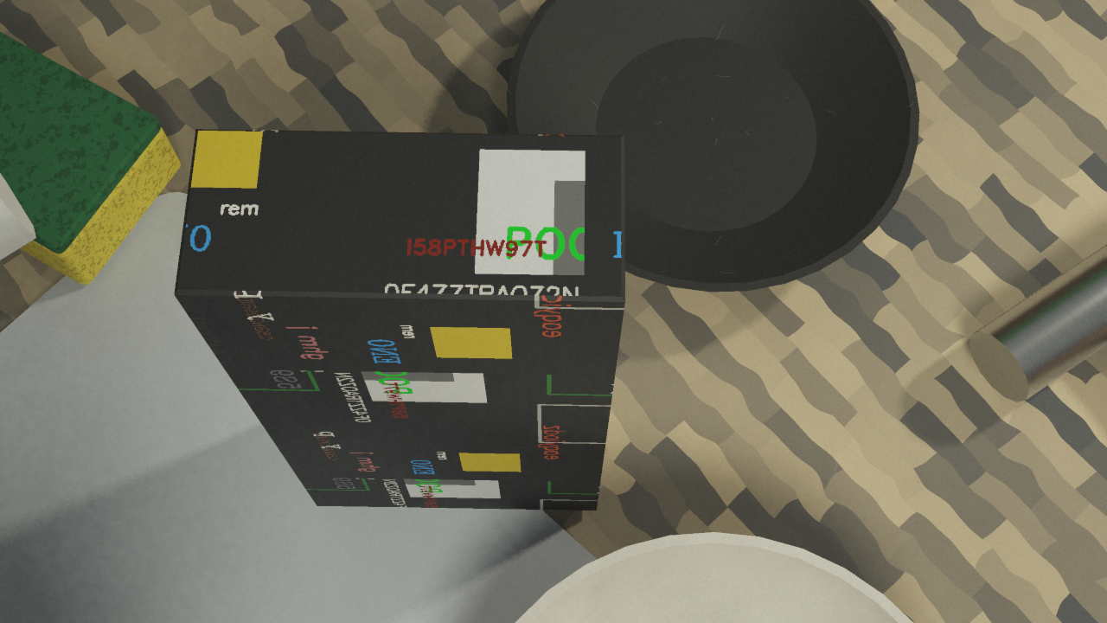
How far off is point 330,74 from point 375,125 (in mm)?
27

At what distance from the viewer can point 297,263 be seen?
0.878 ft

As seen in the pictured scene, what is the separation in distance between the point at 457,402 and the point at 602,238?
0.08m

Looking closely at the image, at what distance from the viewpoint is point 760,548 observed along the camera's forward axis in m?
0.37

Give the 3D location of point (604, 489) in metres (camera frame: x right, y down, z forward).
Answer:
(0.017, 0.057, 0.435)

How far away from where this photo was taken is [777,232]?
46.0 centimetres

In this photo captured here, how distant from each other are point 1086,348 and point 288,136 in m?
0.28

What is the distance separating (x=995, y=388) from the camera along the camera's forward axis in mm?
446

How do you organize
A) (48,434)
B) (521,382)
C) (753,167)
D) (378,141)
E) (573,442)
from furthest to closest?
(753,167)
(48,434)
(573,442)
(521,382)
(378,141)

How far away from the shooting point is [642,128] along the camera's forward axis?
0.48 metres

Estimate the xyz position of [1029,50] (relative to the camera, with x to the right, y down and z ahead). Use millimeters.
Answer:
(176, -96, 497)

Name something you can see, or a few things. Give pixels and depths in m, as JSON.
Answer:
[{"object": "plate", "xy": [729, 126], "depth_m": 0.480}]

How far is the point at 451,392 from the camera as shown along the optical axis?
32.0 centimetres

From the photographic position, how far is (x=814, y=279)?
463 mm

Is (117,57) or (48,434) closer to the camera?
(48,434)

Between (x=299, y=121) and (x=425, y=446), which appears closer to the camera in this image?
(x=425, y=446)

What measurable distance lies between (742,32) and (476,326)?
253mm

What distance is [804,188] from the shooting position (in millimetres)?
471
